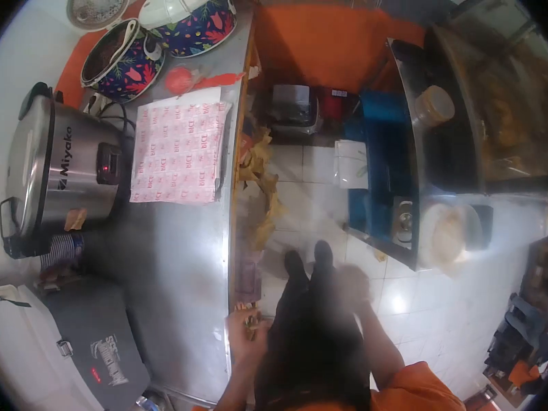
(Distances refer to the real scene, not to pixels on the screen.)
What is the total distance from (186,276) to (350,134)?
108.6cm

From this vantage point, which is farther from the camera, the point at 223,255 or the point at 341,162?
the point at 341,162

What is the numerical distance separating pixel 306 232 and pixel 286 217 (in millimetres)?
150

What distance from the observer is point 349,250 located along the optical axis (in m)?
1.232

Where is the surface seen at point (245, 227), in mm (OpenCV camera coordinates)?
(-142, 110, 1044)

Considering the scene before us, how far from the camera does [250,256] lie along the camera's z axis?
3.004 feet

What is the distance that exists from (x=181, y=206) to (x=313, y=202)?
0.901 metres

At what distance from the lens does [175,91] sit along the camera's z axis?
1.599 feet

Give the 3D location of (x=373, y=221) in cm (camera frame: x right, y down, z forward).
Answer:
(38.3, 6.0, 74.0)

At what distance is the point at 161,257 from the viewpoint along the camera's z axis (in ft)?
1.719

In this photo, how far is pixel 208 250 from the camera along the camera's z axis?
487mm

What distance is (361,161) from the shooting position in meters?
1.037

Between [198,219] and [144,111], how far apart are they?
375 millimetres

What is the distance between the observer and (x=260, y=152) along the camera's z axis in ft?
3.394

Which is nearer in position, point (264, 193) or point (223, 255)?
point (223, 255)

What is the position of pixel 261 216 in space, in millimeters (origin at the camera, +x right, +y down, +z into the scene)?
(-61, 56, 1046)

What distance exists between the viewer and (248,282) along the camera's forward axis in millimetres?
895

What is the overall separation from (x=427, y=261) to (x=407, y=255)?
0.198ft

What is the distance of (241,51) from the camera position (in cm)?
49.2

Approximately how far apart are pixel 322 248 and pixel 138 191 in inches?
40.61
